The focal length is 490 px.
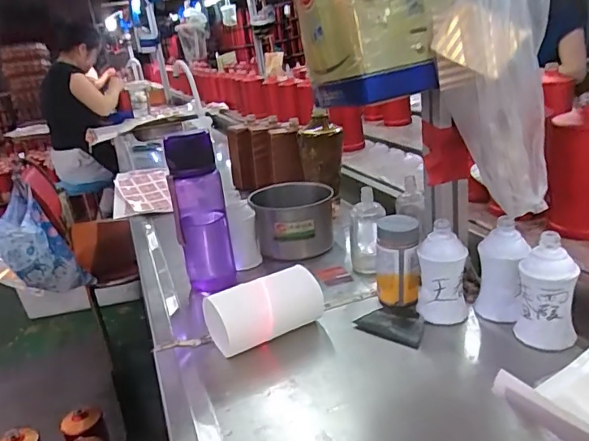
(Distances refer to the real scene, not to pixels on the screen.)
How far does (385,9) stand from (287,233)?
38.6 centimetres

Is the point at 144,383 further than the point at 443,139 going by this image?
Yes

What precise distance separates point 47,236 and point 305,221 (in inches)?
34.18

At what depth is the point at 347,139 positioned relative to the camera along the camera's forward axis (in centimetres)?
137.7

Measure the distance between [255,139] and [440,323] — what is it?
0.642m

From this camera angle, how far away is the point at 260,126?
113.7cm

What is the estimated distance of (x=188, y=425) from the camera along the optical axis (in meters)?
0.586

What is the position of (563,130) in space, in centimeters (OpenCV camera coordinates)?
(36.1, -12.0, 66.2)

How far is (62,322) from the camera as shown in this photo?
7.085 feet

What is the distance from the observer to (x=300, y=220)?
2.486 ft

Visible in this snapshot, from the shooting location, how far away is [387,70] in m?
0.495

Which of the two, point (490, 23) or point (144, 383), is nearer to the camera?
point (490, 23)

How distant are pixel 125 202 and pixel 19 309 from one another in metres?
1.433

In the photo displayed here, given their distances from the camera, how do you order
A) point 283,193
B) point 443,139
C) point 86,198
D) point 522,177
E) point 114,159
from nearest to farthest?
point 522,177 → point 443,139 → point 283,193 → point 114,159 → point 86,198

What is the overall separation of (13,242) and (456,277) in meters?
1.102

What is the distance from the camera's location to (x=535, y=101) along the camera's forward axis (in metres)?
0.482

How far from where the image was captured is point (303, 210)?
74.8cm

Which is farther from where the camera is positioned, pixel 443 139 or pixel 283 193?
pixel 283 193

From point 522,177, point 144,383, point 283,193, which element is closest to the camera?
point 522,177

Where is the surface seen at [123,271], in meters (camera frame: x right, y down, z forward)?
(-0.534, 0.158, 1.543)

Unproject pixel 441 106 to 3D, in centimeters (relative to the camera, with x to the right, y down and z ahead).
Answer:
(17.2, -13.3, 57.7)

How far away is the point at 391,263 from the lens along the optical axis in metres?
0.602

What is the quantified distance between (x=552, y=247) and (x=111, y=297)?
6.449 feet
